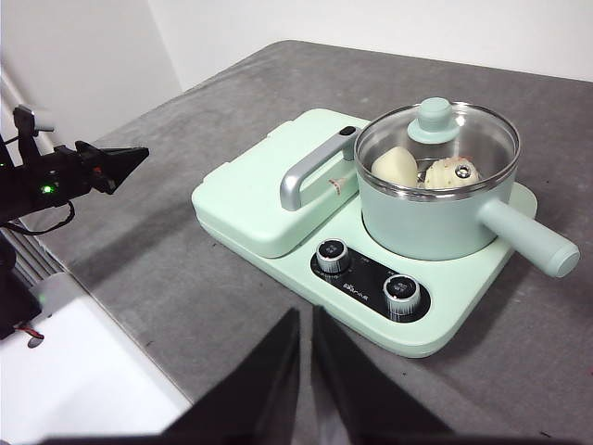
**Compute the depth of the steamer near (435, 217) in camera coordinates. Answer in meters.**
Approximately 0.383 m

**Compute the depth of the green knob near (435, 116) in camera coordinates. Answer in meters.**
Approximately 0.389 m

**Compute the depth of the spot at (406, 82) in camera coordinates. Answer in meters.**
Approximately 0.828 m

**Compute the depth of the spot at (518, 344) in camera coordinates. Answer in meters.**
Approximately 0.401 m

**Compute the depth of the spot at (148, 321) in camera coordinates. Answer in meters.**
Approximately 0.504 m

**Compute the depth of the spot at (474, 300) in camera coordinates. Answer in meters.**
Approximately 0.393 m

